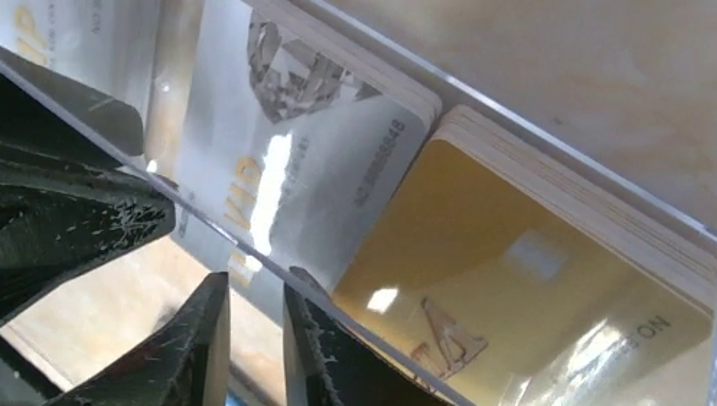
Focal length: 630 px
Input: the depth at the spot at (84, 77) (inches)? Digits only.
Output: 6.2
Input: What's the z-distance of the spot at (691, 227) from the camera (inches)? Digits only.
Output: 4.7
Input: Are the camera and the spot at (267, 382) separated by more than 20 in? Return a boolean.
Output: False
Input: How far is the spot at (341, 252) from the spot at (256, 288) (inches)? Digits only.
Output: 1.6
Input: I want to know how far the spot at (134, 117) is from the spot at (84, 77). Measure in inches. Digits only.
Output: 1.0
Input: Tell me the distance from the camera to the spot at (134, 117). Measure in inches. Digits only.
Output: 5.8
